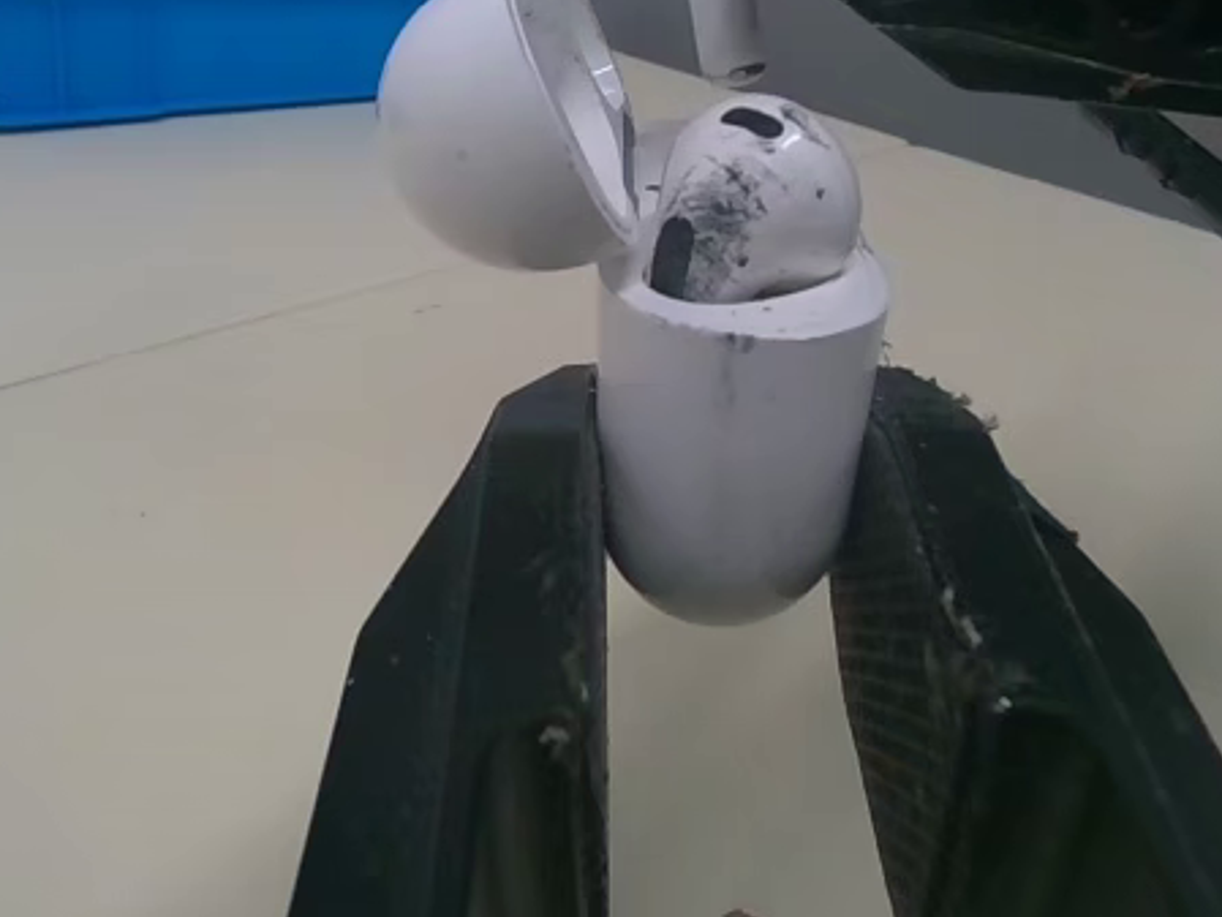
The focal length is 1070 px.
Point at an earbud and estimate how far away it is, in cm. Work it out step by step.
Pixel: (760, 189)
Edge pixels: (662, 190), (862, 215)
Apparent span = sqrt((862 - 662)^2 + (215 - 190)^2) = 202 px
Physical span ≈ 1.4 cm
Depth = focal length * physical span / apparent span = 1070 * 1.4 / 202 = 7.4 cm
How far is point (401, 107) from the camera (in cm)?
7.1
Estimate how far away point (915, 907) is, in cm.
6.7
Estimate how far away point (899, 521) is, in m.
0.068
